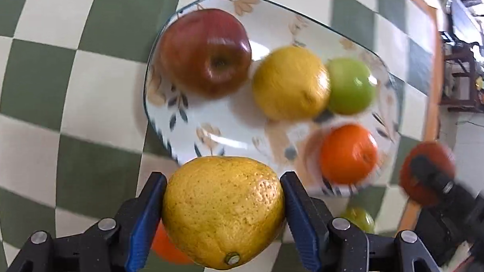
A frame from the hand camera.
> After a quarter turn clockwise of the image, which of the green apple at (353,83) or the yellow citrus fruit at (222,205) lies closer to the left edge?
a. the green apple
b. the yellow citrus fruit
b. the yellow citrus fruit
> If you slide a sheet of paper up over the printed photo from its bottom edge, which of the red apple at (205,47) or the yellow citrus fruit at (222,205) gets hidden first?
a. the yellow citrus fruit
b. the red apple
a. the yellow citrus fruit
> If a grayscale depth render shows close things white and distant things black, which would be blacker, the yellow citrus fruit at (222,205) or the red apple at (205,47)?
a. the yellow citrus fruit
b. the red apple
b. the red apple
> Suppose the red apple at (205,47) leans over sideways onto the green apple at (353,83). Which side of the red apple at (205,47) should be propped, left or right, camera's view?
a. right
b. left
a. right
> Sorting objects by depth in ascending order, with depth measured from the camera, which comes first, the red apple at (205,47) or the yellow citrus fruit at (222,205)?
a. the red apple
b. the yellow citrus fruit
b. the yellow citrus fruit
